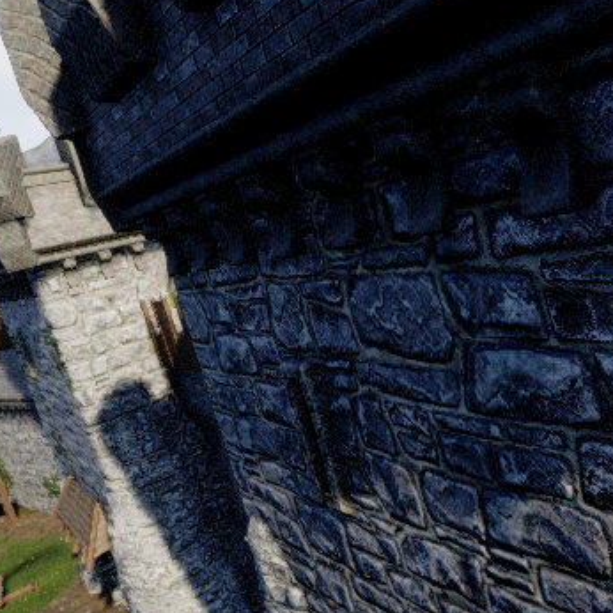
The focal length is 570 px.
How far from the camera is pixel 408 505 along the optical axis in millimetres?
5545

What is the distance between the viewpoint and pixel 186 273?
831 cm

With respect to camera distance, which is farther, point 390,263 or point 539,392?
point 390,263

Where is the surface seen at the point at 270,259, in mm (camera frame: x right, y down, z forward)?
(-355, -502, 6309)

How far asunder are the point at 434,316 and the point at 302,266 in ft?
5.93

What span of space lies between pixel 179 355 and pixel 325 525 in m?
10.8

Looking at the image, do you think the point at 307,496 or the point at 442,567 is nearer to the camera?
the point at 442,567

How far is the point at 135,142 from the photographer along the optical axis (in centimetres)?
705

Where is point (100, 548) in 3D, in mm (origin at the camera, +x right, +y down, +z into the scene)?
(-6678, 8061, 19833)

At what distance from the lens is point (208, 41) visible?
5.07 metres

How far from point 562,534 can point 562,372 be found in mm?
1341

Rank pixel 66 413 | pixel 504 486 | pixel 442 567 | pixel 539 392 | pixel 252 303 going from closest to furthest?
pixel 539 392
pixel 504 486
pixel 442 567
pixel 252 303
pixel 66 413

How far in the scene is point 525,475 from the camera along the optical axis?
414 cm

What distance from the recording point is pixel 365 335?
208 inches

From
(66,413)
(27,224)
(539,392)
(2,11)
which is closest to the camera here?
(539,392)

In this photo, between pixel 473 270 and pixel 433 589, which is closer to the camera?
pixel 473 270

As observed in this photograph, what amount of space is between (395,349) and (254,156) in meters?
2.12

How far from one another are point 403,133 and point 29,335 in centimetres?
2059

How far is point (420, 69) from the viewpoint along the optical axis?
3.41 m

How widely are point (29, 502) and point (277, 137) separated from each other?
127ft

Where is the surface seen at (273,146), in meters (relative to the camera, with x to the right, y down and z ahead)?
(-0.24, -1.33, 4.85)

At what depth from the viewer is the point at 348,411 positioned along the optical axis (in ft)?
19.5

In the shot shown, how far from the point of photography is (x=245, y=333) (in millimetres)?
7377
